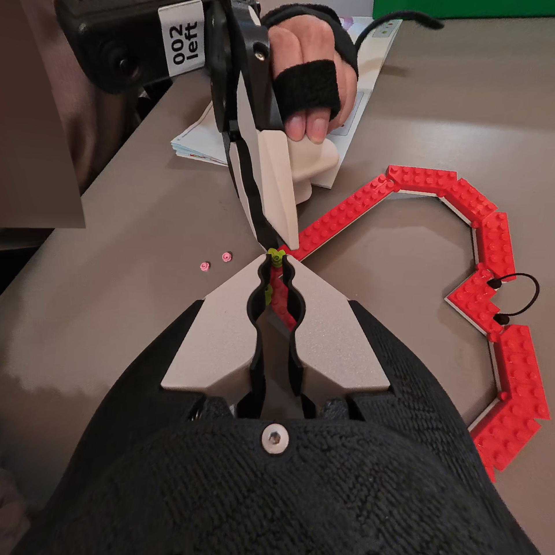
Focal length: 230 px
Question: What distance separates the grey table at x=390, y=90 from the booklet at x=204, y=141?
Answer: roughly 194 millimeters

Question: What's the camera depth reading for the grey table at x=390, y=90?
Answer: roughly 231 millimeters

Question: Estimate depth: the spot at x=32, y=293.
Answer: roughly 216 millimeters

Question: Estimate the distance between the camera and the booklet at x=204, y=141.
Answer: roughly 243 millimeters

Question: distance from camera to the spot at x=429, y=298?
Answer: roughly 159 millimeters

Question: If I'm looking through this camera, how far away is the spot at x=479, y=419?
Answer: roughly 130 millimeters

Question: Range to the spot at x=263, y=295?
Answer: roughly 108 millimeters

Question: How far does the spot at x=225, y=249 lie from the point of view of this shot?
Answer: roughly 199 millimeters

